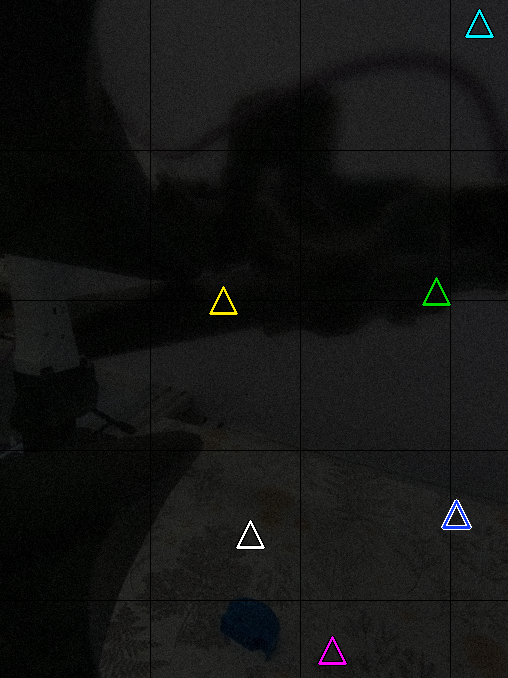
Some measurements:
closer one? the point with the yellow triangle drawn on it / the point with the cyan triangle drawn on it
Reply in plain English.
Should be the point with the yellow triangle drawn on it.

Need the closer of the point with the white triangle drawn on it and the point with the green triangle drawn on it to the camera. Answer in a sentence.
Closer: the point with the green triangle drawn on it

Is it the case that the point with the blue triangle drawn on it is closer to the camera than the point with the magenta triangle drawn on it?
No.

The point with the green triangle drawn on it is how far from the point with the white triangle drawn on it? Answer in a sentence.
My estimate is 41.5 centimetres.

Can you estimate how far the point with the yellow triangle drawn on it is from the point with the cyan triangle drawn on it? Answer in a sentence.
I get 63.3 centimetres.

